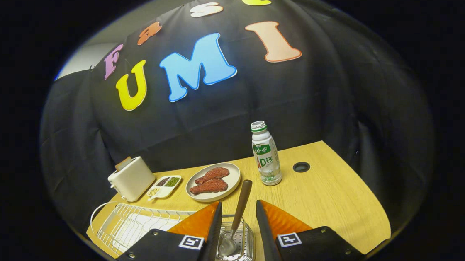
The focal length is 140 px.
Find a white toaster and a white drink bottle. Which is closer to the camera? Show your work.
White toaster: at (131, 179), depth ≈ 47.2 cm
White drink bottle: at (266, 153), depth ≈ 30.8 cm
Depths: 30.8 < 47.2
Closer: white drink bottle
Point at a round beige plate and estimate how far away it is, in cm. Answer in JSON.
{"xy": [232, 177], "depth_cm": 44.5}
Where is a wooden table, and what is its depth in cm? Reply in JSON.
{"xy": [334, 201], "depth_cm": 22.4}
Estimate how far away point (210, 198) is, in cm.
35.3
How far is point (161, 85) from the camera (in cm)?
52.9
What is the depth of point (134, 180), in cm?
48.8
